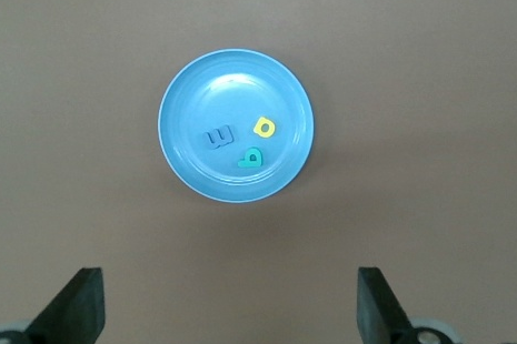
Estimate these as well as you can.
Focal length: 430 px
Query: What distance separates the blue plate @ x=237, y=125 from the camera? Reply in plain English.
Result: The blue plate @ x=237, y=125 has a depth from the camera of 56.5 cm.
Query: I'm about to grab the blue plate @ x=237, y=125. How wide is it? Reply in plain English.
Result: Measured across, the blue plate @ x=237, y=125 comes to 19.7 cm.
